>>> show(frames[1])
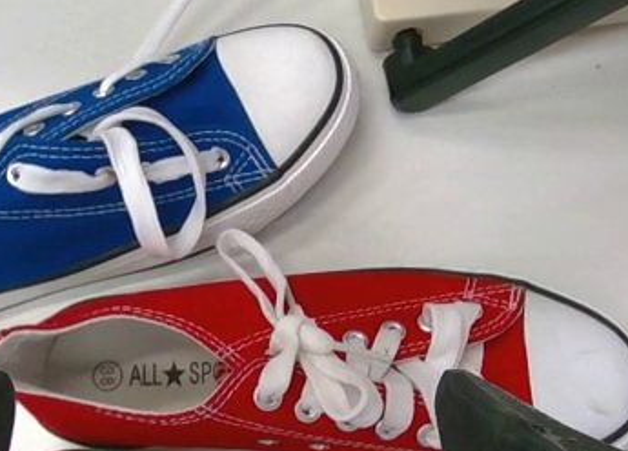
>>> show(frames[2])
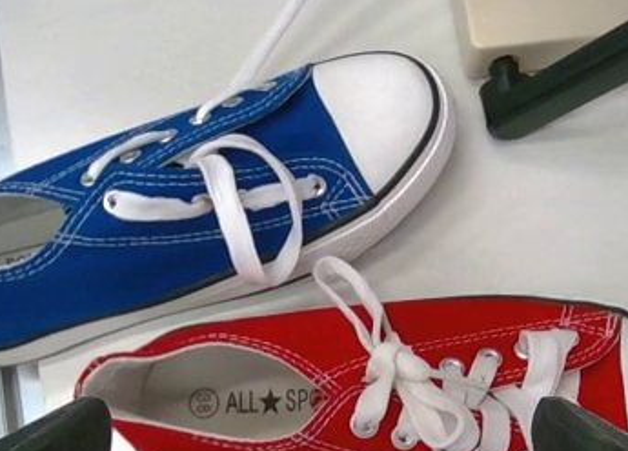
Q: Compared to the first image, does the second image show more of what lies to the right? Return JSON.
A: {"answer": "no"}
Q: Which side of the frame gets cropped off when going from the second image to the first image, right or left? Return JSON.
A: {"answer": "left"}
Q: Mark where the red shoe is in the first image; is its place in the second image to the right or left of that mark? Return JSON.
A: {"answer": "right"}
